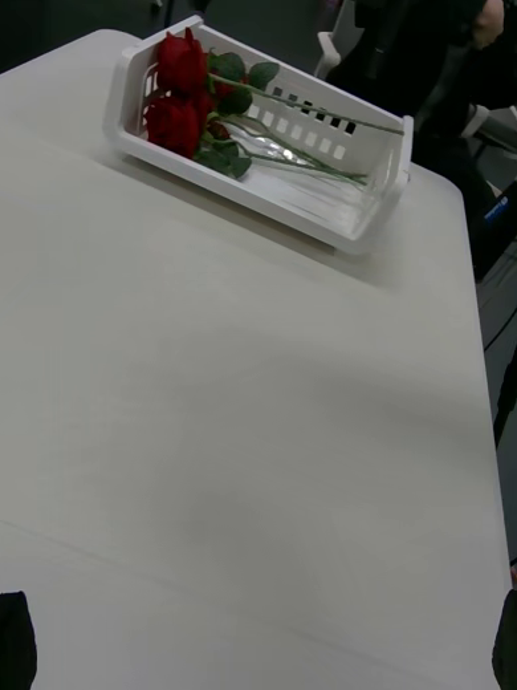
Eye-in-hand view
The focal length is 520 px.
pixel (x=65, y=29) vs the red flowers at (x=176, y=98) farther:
Pixel (x=65, y=29)
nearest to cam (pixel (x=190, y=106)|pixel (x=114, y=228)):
Pixel (x=114, y=228)
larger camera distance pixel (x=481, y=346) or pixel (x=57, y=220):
Pixel (x=481, y=346)
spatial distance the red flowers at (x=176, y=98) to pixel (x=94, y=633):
61.5 cm
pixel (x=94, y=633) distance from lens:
30.8 cm
